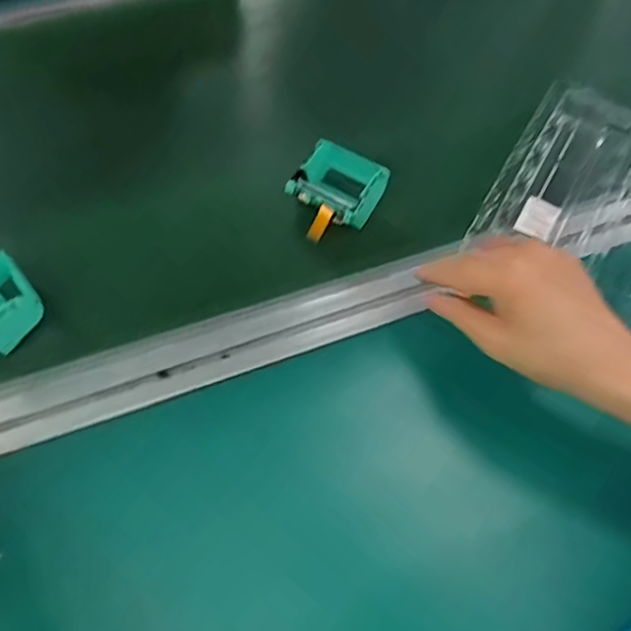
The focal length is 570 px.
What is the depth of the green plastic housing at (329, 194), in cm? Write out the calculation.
Endpoints: (358, 154), (307, 237)
Real span ~ 8.5 cm
Span in pixels = sqrt((358 - 307)**2 + (237 - 154)**2) = 97 px
Depth = focal length * real span / span in pixels = 570 * 8.5 / 97 = 49.9 cm
